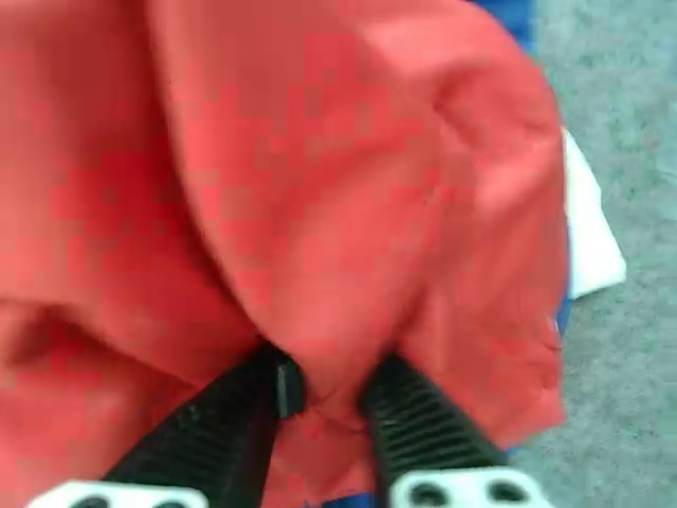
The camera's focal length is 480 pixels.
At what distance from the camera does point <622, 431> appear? 0.189 m.
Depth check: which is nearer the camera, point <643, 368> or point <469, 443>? Point <469, 443>.
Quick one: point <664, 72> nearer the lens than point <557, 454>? Yes.
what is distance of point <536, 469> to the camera 0.192 m.
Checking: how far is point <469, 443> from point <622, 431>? 0.141 m.
